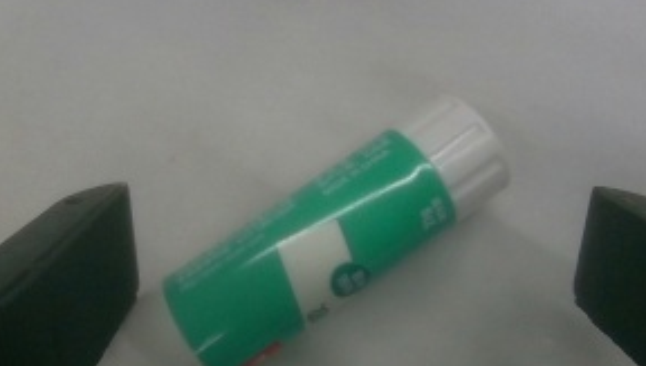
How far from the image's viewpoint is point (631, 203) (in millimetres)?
78

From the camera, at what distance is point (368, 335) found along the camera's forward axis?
0.369ft

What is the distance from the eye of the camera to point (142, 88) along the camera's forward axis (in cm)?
13.1

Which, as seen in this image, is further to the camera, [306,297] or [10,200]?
[10,200]

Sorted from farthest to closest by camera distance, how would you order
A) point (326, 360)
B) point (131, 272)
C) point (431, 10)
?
point (431, 10)
point (326, 360)
point (131, 272)

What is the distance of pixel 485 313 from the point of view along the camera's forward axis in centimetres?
11.3

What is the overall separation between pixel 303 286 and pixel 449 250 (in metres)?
0.041

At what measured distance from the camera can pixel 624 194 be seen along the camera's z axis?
0.082m

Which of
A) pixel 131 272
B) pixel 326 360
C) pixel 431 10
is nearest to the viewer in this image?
pixel 131 272

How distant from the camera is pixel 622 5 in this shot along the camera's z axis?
0.132 metres

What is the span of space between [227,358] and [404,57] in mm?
87

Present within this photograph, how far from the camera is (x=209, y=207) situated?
0.400 feet

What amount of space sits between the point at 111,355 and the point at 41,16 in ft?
0.349

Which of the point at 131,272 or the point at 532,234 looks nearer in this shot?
the point at 131,272

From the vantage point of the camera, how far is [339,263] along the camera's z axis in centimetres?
9.4

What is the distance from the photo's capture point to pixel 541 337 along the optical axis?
111mm

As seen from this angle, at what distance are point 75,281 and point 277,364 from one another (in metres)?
0.057

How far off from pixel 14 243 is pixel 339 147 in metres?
0.077

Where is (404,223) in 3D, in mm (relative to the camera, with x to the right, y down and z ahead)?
(16, 8, 96)

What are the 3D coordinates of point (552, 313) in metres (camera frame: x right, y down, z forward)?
(0.052, 0.029, 0.112)

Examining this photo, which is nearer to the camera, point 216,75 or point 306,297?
point 306,297

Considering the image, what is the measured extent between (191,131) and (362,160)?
0.051 metres

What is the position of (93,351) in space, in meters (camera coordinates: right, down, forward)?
(-0.035, 0.026, 0.074)
